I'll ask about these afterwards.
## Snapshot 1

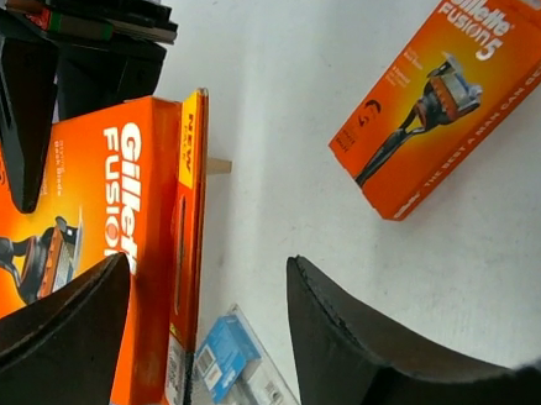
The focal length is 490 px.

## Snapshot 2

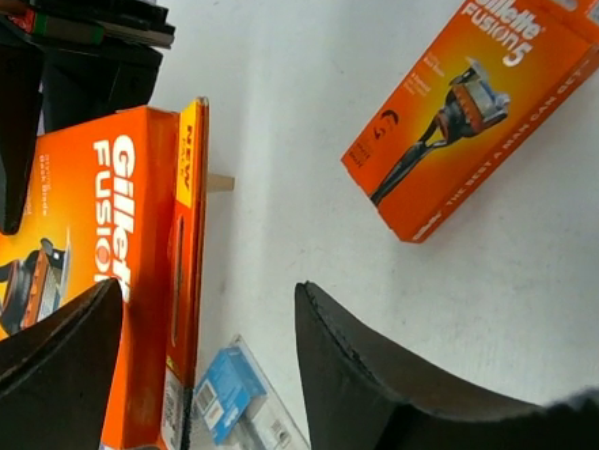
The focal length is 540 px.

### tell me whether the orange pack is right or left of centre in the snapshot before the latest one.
right

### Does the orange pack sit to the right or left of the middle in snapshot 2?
right

